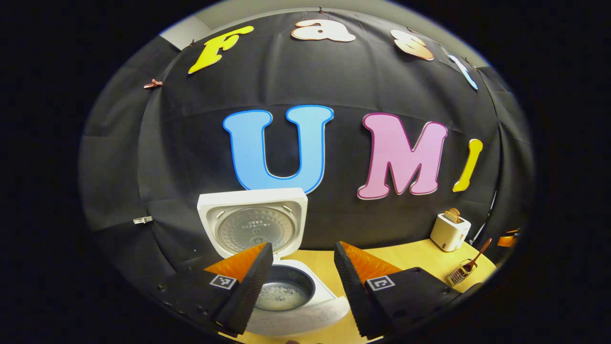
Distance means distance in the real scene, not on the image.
**Question:** distance the point at column 300, row 105 and the point at column 312, row 251
**Answer:** 68.1 centimetres

**Question:** Check: the point at column 429, row 170 nearer than 20 centimetres to camera? Yes or no?
**Answer:** no

**Question:** What's the depth of the point at column 312, row 251 in this frame?
**Answer:** 64.6 centimetres

**Question:** Can you tell me whether the point at column 329, row 220 or the point at column 336, row 97 is closer to the camera?
**Answer:** the point at column 336, row 97

**Question:** Which is closest to the camera between the point at column 183, row 134 and the point at column 411, row 104?
**Answer:** the point at column 411, row 104

**Question:** How much distance separates the camera from the point at column 300, row 105?
**Answer:** 39.1 centimetres

